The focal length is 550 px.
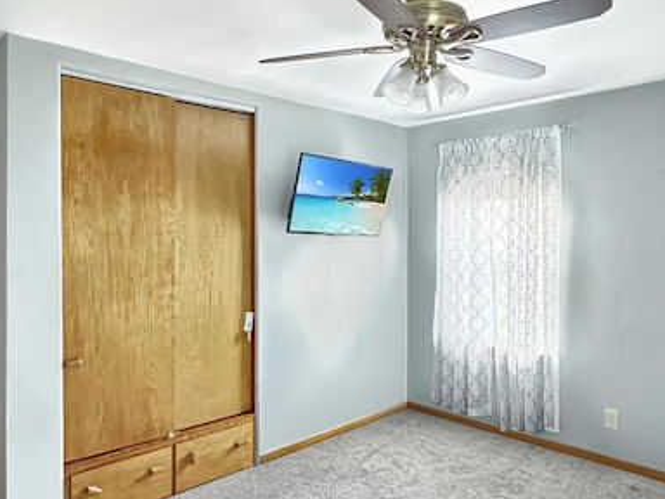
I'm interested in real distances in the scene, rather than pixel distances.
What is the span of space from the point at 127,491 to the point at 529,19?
2887 millimetres

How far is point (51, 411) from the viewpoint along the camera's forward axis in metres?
2.60

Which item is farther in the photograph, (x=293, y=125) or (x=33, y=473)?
(x=293, y=125)

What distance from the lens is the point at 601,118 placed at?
3599 mm

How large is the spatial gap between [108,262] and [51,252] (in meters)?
0.31

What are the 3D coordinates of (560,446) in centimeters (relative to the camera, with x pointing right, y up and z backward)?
(158, -137, -373)

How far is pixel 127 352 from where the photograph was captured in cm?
296

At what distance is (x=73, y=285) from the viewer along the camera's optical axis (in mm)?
2762

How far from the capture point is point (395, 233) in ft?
15.1

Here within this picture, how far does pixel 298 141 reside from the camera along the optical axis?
3809 millimetres

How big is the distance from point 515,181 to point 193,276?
2.33 meters

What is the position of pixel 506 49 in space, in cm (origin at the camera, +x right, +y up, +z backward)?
(87, 99, -280)

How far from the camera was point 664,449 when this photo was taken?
3306 mm

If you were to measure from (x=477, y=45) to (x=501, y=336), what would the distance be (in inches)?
92.8

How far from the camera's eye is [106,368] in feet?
9.41

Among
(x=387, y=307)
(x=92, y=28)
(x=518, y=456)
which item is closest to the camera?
(x=92, y=28)

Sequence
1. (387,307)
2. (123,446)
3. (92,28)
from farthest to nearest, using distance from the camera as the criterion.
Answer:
1. (387,307)
2. (123,446)
3. (92,28)

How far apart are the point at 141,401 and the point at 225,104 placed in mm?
1824

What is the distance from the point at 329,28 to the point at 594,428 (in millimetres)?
3013

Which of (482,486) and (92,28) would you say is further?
(482,486)

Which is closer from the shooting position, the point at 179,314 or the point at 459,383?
the point at 179,314

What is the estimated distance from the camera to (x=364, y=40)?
266 cm

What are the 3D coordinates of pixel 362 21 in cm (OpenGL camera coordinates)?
(13, 98, -241)
